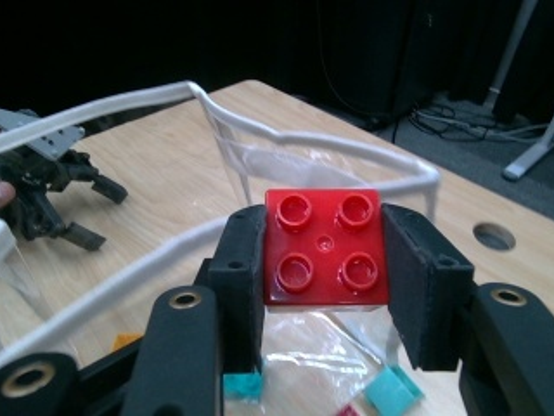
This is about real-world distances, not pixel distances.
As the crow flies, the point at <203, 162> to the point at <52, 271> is 0.24 meters.
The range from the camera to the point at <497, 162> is 1.67 meters.
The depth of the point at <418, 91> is 1.83 meters.
